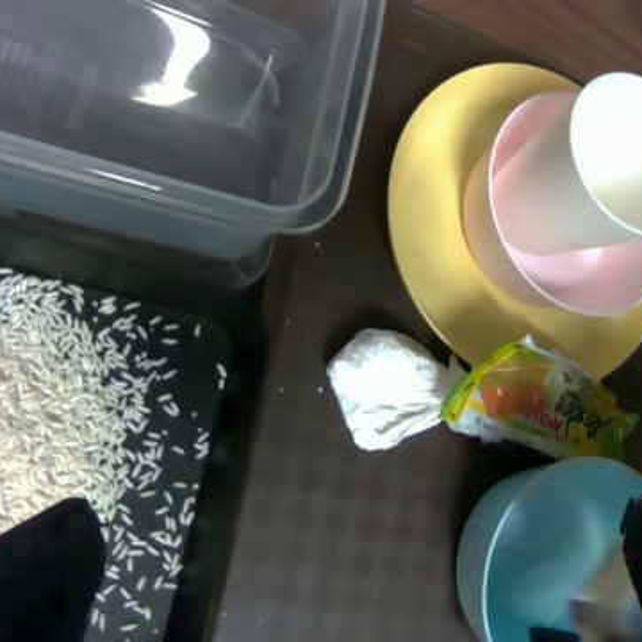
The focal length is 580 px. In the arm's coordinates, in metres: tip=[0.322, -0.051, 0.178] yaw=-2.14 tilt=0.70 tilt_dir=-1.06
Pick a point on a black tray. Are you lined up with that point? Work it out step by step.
Black tray: at (198, 428)
Where the gripper would land, going straight down: (207, 451)
Offset right in the picture ≈ -0.004 m
Offset up in the picture ≈ 0.010 m
Picture right, in the arm's axes = (cos(yaw), sin(yaw)) = (cos(-2.14), sin(-2.14)) = (-0.539, -0.842)
Picture up, in the arm's axes = (-sin(yaw), cos(yaw)) = (0.842, -0.539)
Move = offset right * picture right + offset up * picture up = -0.004 * (-0.539, -0.842) + 0.010 * (0.842, -0.539) = (0.011, -0.002) m
Goal = tip + move = (0.322, -0.051) + (0.011, -0.002) = (0.333, -0.053) m
Length of the move = sqrt(0.011^2 + (-0.002)^2) = 0.011 m
Lined up (within 0.02 m)? 0.011 < 0.02, so yes
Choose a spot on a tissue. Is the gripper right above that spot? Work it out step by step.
Tissue: at (387, 387)
Where the gripper would land, going straight down: (207, 451)
Offset right in the picture ≈ 0.077 m
Offset up in the picture ≈ 0.030 m
Picture right, in the arm's axes = (cos(yaw), sin(yaw)) = (cos(-2.14), sin(-2.14)) = (-0.539, -0.842)
Picture up, in the arm's axes = (-sin(yaw), cos(yaw)) = (0.842, -0.539)
Move = offset right * picture right + offset up * picture up = 0.077 * (-0.539, -0.842) + 0.030 * (0.842, -0.539) = (-0.016, -0.081) m
Goal = tip + move = (0.322, -0.051) + (-0.016, -0.081) = (0.306, -0.132) m
Length of the move = sqrt((-0.016)^2 + (-0.081)^2) = 0.083 m
Lined up (within 0.02 m)? 0.083 >= 0.02, so no
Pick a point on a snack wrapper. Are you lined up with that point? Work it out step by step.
Snack wrapper: at (543, 402)
Where the gripper would land, going straight down: (207, 451)
Offset right in the picture ≈ 0.157 m
Offset up in the picture ≈ 0.024 m
Picture right, in the arm's axes = (cos(yaw), sin(yaw)) = (cos(-2.14), sin(-2.14)) = (-0.539, -0.842)
Picture up, in the arm's axes = (-sin(yaw), cos(yaw)) = (0.842, -0.539)
Move = offset right * picture right + offset up * picture up = 0.157 * (-0.539, -0.842) + 0.024 * (0.842, -0.539) = (-0.064, -0.145) m
Goal = tip + move = (0.322, -0.051) + (-0.064, -0.145) = (0.258, -0.196) m
Length of the move = sqrt((-0.064)^2 + (-0.145)^2) = 0.158 m
Lined up (within 0.02 m)? 0.158 >= 0.02, so no
